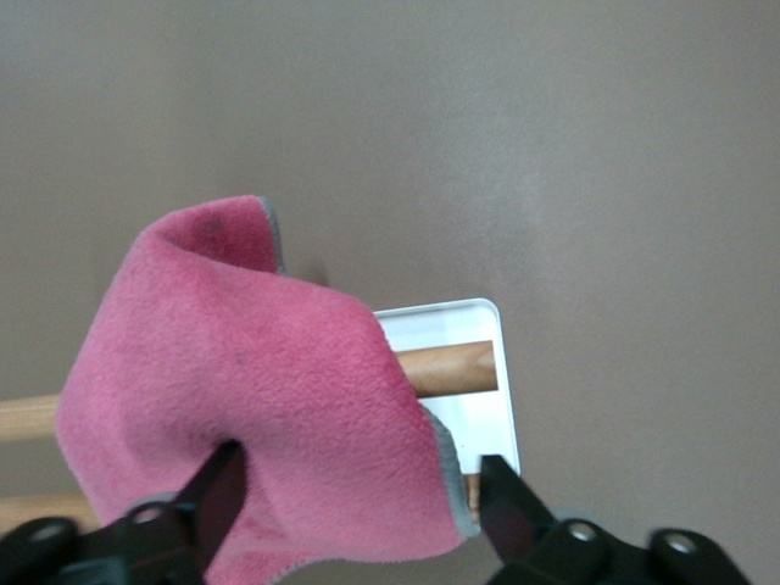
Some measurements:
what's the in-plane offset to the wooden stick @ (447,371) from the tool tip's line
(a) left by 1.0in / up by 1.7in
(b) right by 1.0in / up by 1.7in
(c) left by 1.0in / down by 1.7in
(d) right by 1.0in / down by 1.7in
(b)
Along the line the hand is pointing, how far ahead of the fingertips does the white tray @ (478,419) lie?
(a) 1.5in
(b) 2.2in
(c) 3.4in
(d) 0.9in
(c)
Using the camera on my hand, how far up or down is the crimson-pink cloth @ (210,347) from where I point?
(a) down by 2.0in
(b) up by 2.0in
(b)
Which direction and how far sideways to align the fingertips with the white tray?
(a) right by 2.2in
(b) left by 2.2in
(a)
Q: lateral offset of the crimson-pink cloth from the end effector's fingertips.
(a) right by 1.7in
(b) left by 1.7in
(b)
